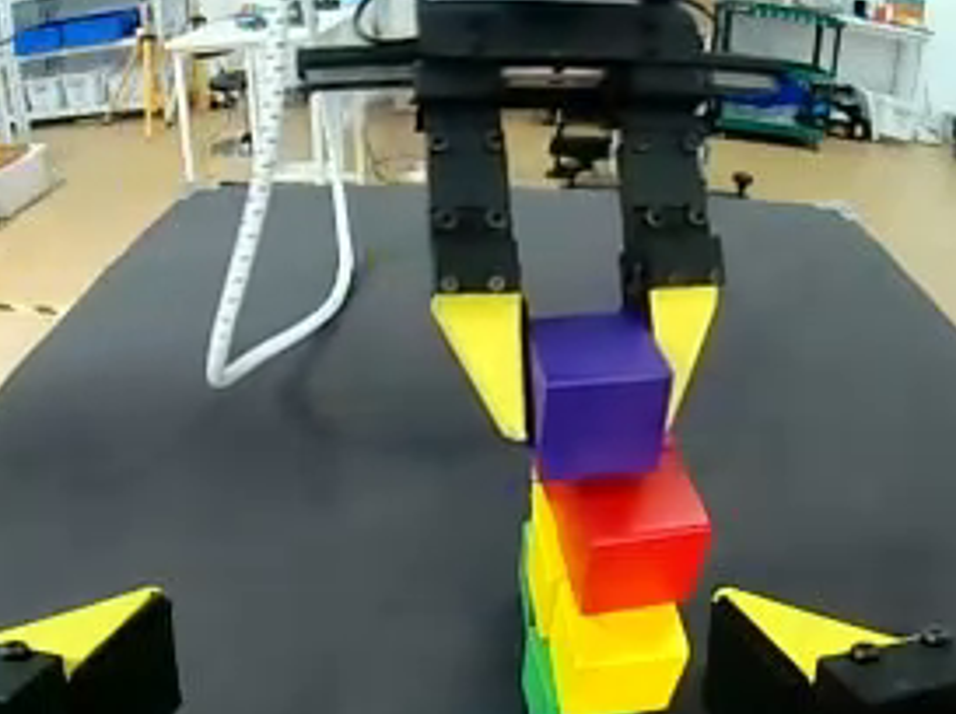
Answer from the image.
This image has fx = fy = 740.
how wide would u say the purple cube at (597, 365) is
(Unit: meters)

0.032 m.

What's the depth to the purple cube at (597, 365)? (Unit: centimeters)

16.7 cm.

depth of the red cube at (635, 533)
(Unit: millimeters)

170 mm.

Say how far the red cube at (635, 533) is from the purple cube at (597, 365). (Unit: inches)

1.7 in.

